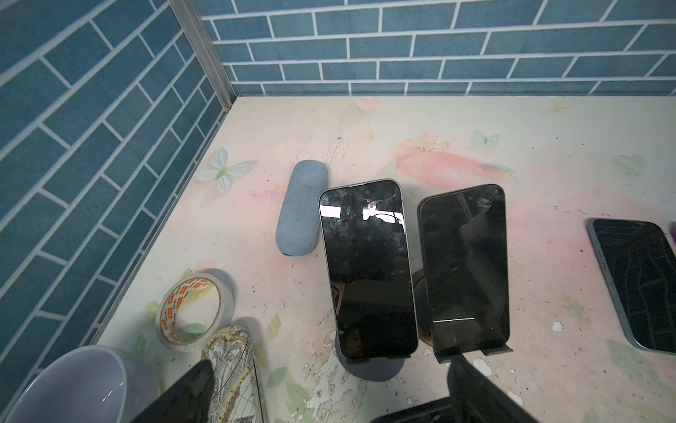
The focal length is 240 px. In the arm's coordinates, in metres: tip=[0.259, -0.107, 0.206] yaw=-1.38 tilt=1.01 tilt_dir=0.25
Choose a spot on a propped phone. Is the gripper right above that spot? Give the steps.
Propped phone: at (369, 267)
Going straight down, the gripper lands at: (343, 378)
Offset right in the picture ≈ 0.029 m
Offset up in the picture ≈ 0.075 m
Picture right, in the arm's axes = (cos(yaw), sin(yaw)) = (cos(-1.38), sin(-1.38)) = (0.190, -0.982)
Picture up, in the arm's axes = (-sin(yaw), cos(yaw)) = (0.982, 0.190)
Move = offset right × picture right + offset up × picture up = 0.029 × (0.190, -0.982) + 0.075 × (0.982, 0.190) = (0.079, -0.014) m
Goal = tip + move = (0.259, -0.107) + (0.079, -0.014) = (0.338, -0.121) m
Distance to move = √(0.079² + (-0.014)²) = 0.080 m
Lined up (within 0.02 m)? 0.080 ≥ 0.02, so no
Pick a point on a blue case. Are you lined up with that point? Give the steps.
Blue case: at (302, 209)
Going straight down, the gripper lands at: (343, 378)
Offset right in the picture ≈ -0.051 m
Offset up in the picture ≈ 0.200 m
Picture right, in the arm's axes = (cos(yaw), sin(yaw)) = (cos(-1.38), sin(-1.38)) = (0.190, -0.982)
Picture up, in the arm's axes = (-sin(yaw), cos(yaw)) = (0.982, 0.190)
Move = offset right × picture right + offset up × picture up = -0.051 × (0.190, -0.982) + 0.200 × (0.982, 0.190) = (0.187, 0.088) m
Goal = tip + move = (0.259, -0.107) + (0.187, 0.088) = (0.446, -0.019) m
Distance to move = √(0.187² + 0.088²) = 0.207 m
Lined up (within 0.02 m)? 0.207 ≥ 0.02, so no
